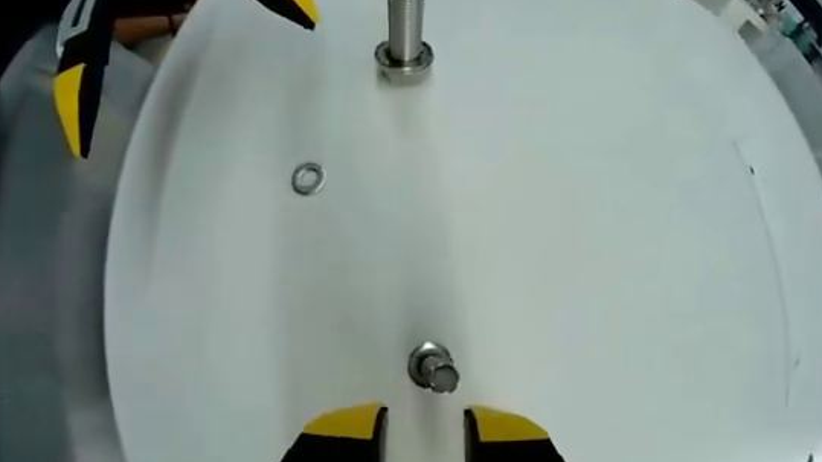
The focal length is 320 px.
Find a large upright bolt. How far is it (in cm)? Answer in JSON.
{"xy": [403, 17], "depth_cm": 13.5}
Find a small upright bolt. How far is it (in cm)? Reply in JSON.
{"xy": [433, 368], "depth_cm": 13.8}
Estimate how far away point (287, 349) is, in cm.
14.4
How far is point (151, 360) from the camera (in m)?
0.139
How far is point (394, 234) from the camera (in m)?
0.158
